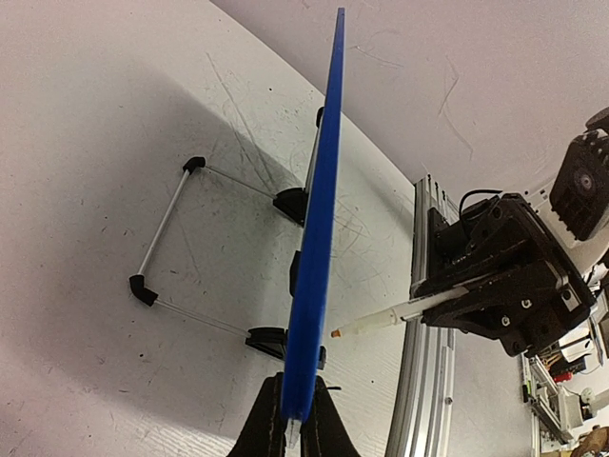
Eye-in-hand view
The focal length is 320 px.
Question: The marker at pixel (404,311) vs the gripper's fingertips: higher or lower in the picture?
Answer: Higher

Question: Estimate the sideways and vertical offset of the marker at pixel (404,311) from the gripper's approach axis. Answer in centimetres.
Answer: 5.5 right and 2.1 down

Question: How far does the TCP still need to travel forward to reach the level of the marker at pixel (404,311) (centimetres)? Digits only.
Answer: 5.8

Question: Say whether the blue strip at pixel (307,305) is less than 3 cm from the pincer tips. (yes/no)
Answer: No

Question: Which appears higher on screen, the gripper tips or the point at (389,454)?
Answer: The gripper tips

